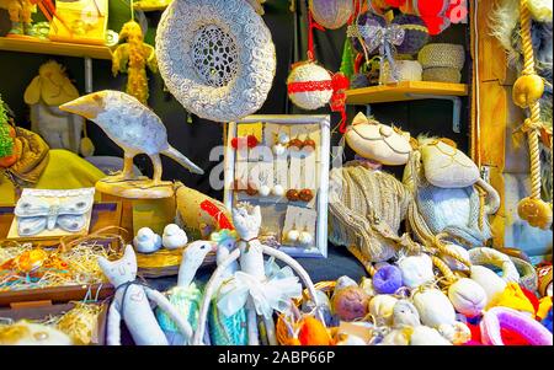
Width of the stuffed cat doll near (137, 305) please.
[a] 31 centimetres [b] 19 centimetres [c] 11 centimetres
c
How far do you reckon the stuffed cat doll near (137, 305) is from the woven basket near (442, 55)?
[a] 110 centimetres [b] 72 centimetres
a
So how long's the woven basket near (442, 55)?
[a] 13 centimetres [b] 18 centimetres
a
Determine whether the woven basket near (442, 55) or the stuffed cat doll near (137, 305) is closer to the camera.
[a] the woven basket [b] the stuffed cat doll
b
